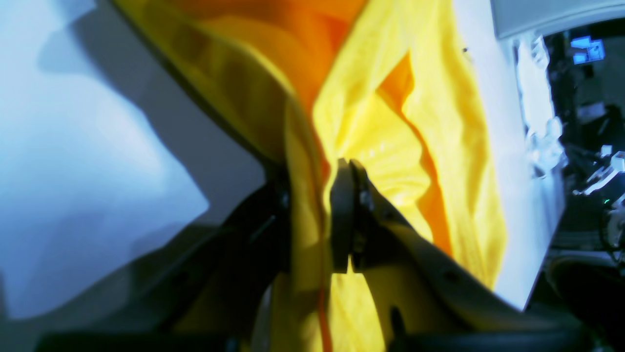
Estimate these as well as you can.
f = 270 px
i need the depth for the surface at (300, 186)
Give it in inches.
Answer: The depth is 3.5 in.
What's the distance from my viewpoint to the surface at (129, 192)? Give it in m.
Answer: Roughly 0.084 m from the viewpoint.
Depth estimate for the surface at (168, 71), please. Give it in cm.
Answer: The surface at (168, 71) sits about 9.1 cm away.
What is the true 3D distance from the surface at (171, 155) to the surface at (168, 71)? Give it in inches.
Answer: approx 1.1 in
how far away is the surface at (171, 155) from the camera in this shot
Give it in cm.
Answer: Close to 9.3 cm.
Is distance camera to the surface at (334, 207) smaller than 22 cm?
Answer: Yes.
